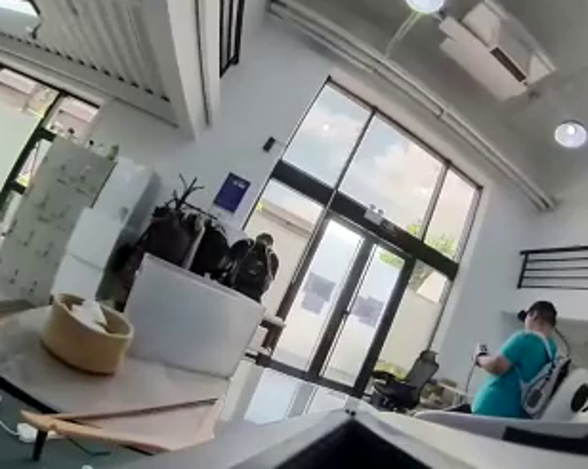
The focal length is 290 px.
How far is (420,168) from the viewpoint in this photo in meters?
4.752

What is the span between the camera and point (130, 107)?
3607 mm

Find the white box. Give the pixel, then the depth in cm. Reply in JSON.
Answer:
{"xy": [191, 315], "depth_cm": 72.4}

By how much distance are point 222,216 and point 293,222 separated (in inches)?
39.77

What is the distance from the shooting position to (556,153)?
4.465 meters

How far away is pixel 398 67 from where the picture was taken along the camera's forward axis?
3980 millimetres

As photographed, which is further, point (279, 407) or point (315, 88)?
point (315, 88)

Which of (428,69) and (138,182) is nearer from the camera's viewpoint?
(138,182)

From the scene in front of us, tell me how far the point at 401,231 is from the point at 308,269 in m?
1.660

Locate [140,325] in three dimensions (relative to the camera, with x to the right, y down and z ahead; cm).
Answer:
(-38.3, 21.3, 66.5)

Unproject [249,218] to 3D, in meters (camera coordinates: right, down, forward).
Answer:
(-0.604, -0.222, 3.930)

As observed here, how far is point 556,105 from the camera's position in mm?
3757

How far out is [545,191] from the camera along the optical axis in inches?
182.97

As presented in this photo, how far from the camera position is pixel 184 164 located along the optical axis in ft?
11.932

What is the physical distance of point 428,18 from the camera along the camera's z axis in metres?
3.753

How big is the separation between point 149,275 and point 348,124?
4.446 m

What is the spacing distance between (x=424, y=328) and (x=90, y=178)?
5.163 m

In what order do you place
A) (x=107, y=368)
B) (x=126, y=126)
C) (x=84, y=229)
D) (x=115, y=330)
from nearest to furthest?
(x=107, y=368)
(x=115, y=330)
(x=84, y=229)
(x=126, y=126)
